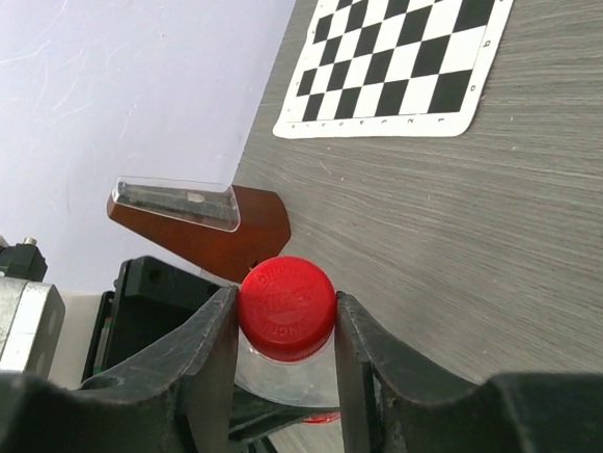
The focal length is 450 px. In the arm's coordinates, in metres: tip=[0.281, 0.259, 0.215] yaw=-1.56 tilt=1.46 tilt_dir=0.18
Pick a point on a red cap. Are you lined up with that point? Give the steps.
Red cap: pixel (288, 293)
Spot straight below the gripper: (286, 301)
Error right in the image ≈ 0.011 m
Error up in the image ≈ -0.002 m
Image right, in the arm's axes = (cos(yaw), sin(yaw)) = (cos(-1.56), sin(-1.56)) = (0.011, -1.000)
Image up, in the arm's axes = (-sin(yaw), cos(yaw)) = (1.000, 0.011)
Move = error right × image right + error up × image up = 0.011 × (0.011, -1.000) + (-0.002) × (1.000, 0.011) = (-0.002, -0.011) m
Goal = tip + move = (0.281, 0.259) + (-0.002, -0.011) = (0.279, 0.248) m
Distance to move = √((-0.002)² + (-0.011)²) = 0.011 m
Lined up (within 0.02 m)? 0.011 < 0.02, so yes
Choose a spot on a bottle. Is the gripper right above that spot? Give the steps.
Bottle: pixel (284, 373)
Spot straight below the gripper: (286, 301)
Error right in the image ≈ -0.059 m
Error up in the image ≈ -0.007 m
Image right, in the arm's axes = (cos(yaw), sin(yaw)) = (cos(-1.56), sin(-1.56)) = (0.011, -1.000)
Image up, in the arm's axes = (-sin(yaw), cos(yaw)) = (1.000, 0.011)
Move = error right × image right + error up × image up = -0.059 × (0.011, -1.000) + (-0.007) × (1.000, 0.011) = (-0.008, 0.059) m
Goal = tip + move = (0.281, 0.259) + (-0.008, 0.059) = (0.273, 0.318) m
Distance to move = √((-0.008)² + 0.059²) = 0.060 m
Lined up (within 0.02 m)? 0.060 ≥ 0.02, so no
